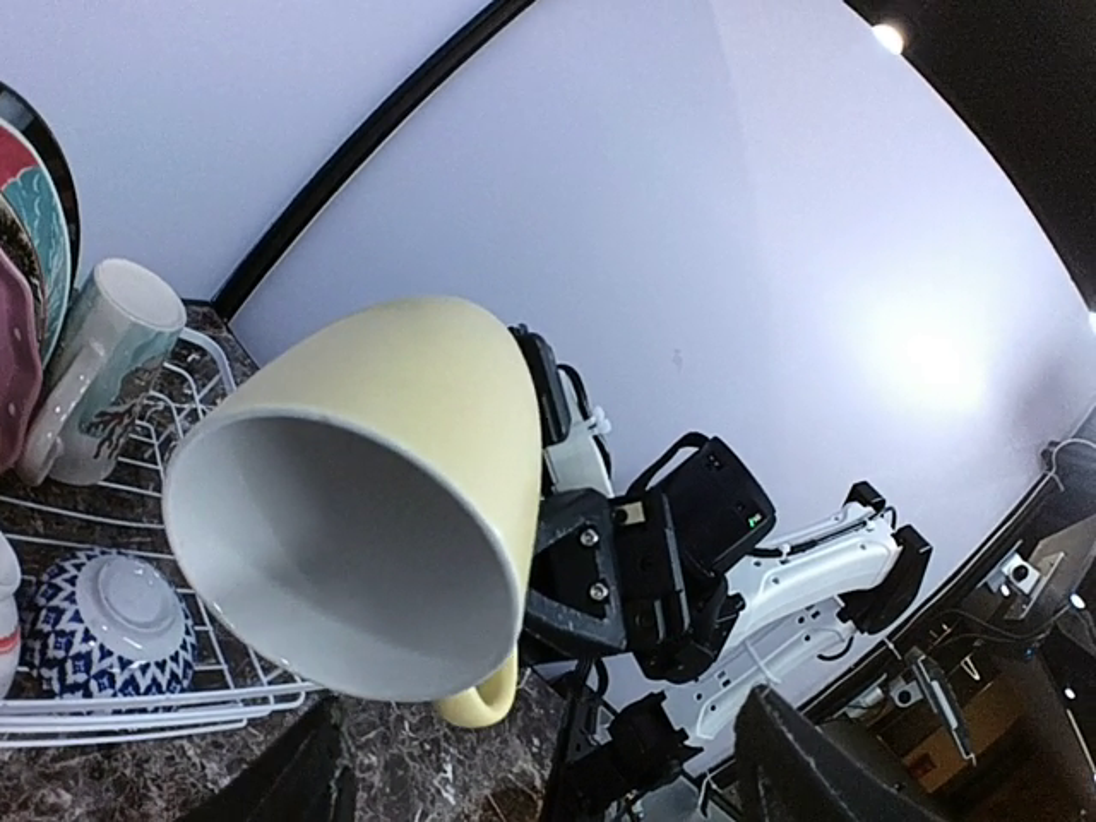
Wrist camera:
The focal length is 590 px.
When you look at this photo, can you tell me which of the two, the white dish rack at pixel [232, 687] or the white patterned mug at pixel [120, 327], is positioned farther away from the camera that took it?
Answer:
white dish rack
